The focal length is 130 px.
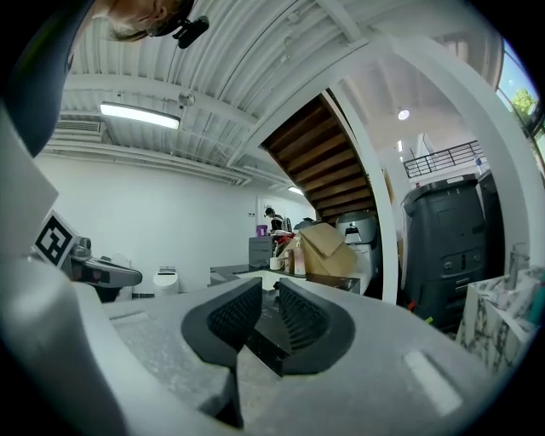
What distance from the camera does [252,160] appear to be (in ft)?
8.60

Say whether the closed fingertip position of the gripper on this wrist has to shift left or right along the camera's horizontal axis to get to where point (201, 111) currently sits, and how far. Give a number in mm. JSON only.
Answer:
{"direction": "left", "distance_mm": 990}

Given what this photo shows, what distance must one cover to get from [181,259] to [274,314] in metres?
2.44

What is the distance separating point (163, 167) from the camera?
2007 millimetres

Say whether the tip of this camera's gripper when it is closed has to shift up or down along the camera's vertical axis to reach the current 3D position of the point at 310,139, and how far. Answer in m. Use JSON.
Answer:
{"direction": "up", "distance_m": 1.198}

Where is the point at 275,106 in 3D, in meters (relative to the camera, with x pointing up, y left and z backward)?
(1.352, -0.069, -1.302)

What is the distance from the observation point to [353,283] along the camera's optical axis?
525 millimetres

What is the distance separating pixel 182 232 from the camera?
7.220 feet

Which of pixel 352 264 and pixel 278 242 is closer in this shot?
pixel 352 264

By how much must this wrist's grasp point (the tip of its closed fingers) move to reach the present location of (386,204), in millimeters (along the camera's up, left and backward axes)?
(125, -748, -551)

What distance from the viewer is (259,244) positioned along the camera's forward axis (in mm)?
1535

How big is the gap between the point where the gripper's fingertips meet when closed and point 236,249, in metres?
2.88

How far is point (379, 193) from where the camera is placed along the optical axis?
69.5 centimetres

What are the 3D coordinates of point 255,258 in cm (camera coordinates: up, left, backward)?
(-53.2, 17.6, -156.9)

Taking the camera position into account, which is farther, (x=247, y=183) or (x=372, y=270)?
(x=247, y=183)

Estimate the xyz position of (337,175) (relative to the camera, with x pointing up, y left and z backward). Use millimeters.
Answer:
(686, -1153, -2000)

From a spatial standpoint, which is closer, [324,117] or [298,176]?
[324,117]

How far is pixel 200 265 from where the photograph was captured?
2.28 m

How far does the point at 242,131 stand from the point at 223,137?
14.31 inches

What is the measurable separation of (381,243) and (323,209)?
1.52m

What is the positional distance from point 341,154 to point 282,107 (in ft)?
3.63

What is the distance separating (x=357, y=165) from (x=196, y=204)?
3.04 metres

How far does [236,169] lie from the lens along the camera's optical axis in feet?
8.84

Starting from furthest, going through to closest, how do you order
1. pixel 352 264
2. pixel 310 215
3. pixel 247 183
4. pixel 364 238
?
1. pixel 310 215
2. pixel 247 183
3. pixel 364 238
4. pixel 352 264

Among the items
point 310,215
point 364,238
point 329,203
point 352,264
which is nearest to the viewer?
point 352,264

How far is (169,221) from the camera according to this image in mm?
2071

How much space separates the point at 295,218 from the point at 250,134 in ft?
9.95
